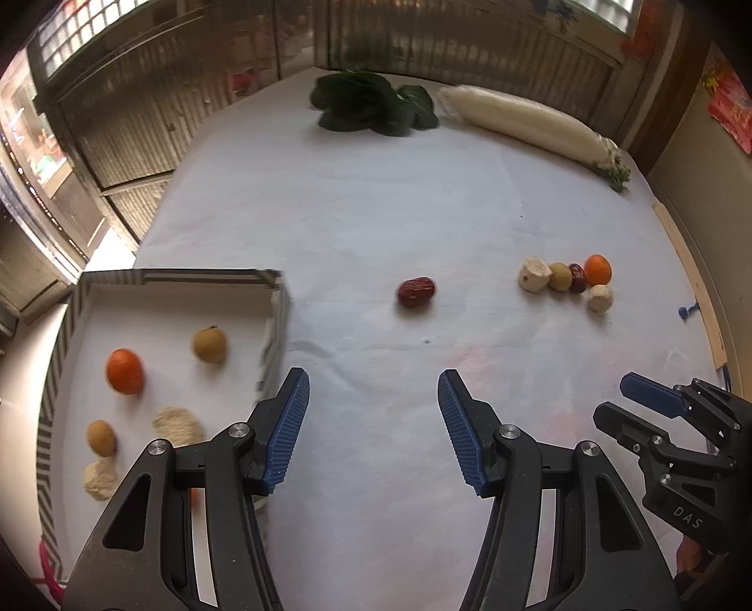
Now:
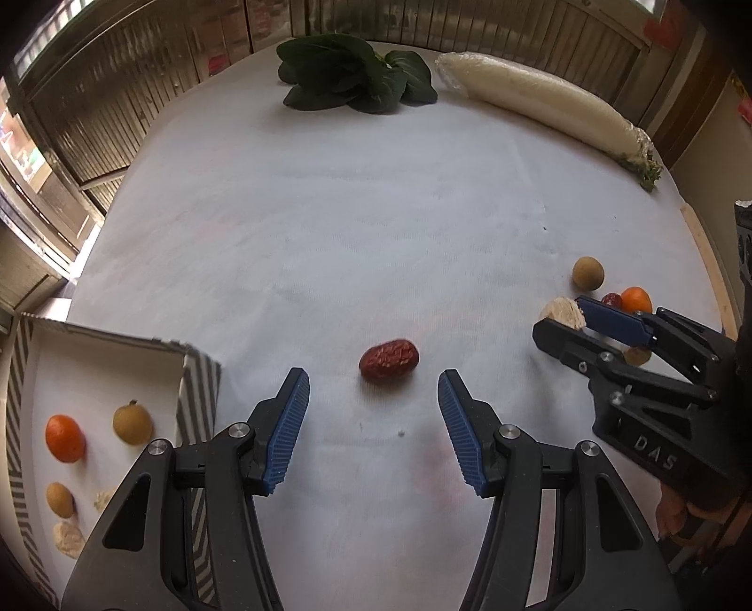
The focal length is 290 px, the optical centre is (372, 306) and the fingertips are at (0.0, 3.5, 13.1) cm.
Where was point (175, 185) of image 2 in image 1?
[233, 182]
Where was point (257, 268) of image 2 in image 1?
[317, 237]
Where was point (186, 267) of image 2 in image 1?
[254, 238]
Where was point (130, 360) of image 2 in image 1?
[206, 299]
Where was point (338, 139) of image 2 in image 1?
[365, 154]
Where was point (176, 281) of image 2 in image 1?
[247, 246]
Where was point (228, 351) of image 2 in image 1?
[296, 291]
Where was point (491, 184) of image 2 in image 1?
[481, 187]
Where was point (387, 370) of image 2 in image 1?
[416, 293]
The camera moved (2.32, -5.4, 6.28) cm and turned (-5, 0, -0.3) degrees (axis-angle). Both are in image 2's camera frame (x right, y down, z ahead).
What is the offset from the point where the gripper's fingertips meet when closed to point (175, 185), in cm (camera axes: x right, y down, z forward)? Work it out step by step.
Match in image 1: (233, 182)
Lens distortion: too large to triangulate
Depth by eye ≈ 19.4 cm
Right of the camera ≈ -17.2 cm
Down from the camera ≈ -10.6 cm
From the fingertips = (right, down, depth) − fingertips = (-17.2, -10.6, 19.4) − (0.0, 3.5, 13.1) = (-17.2, -14.1, 6.3) cm
Would closing now pinch that exact spot? no
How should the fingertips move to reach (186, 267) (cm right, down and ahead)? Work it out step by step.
Match in image 1: (254, 238)
Lens distortion: too large to triangulate
Depth by eye ≈ 16.2 cm
Right of the camera ≈ -12.3 cm
Down from the camera ≈ -2.6 cm
From the fingertips = (right, down, depth) − fingertips = (-12.3, -2.6, 16.2) − (0.0, 3.5, 13.1) = (-12.3, -6.1, 3.1) cm
Would closing now pinch that exact spot? no
